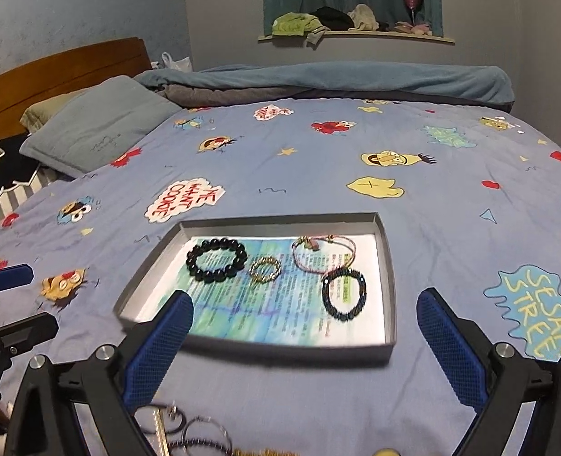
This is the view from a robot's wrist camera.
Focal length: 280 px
What's the distance to the surface at [132, 114] from the camera position?
(A) 438.0 cm (B) 99.1 cm (C) 208.3 cm (D) 47.1 cm
B
Could you estimate how far the surface at [405, 363] is from the camera?
(A) 20.7 cm (B) 9.7 cm (C) 2.1 cm (D) 4.6 cm
A
how far between the surface at [405, 363] and the surface at [132, 114]
(A) 66.8 cm (B) 122.6 cm (C) 412.6 cm (D) 224.9 cm
B
Along the viewing direction, how far away is the surface at [469, 361]?
(A) 6.1 cm (B) 3.4 cm
A
How far is the surface at [189, 310] from me, looking through this camera?
(A) 40.2 cm (B) 5.8 cm (C) 21.1 cm (D) 11.0 cm
D
Let me know the depth of the surface at [302, 352].
(A) 56.9 cm (B) 34.9 cm (C) 21.4 cm
C
From where the camera sits, does the surface at [340, 66] lie nearer than the surface at [228, 56]?
(A) No (B) Yes
B
